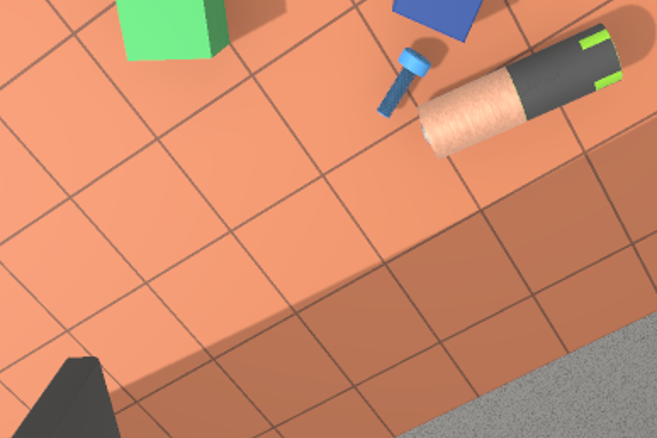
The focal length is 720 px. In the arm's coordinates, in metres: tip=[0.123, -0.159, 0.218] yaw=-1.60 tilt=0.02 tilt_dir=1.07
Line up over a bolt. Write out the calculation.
Bolt: at (404, 78)
Going straight down, the gripper lands at: (434, 102)
Gap right in the image ≈ -0.010 m
Gap up in the image ≈ 0.008 m
Image right, in the arm's axes = (cos(yaw), sin(yaw)) = (cos(-1.60), sin(-1.60)) = (-0.029, -1.000)
Image up, in the arm's axes = (-sin(yaw), cos(yaw)) = (1.000, -0.029)
Move = gap right × image right + gap up × image up = -0.010 × (-0.029, -1.000) + 0.008 × (1.000, -0.029) = (0.008, 0.010) m
Target = tip + move = (0.123, -0.159) + (0.008, 0.010) = (0.131, -0.149) m
Length of the move = √(0.008² + 0.010²) = 0.013 m
Lined up to begin with (within 0.02 m)? 0.013 < 0.02, so yes
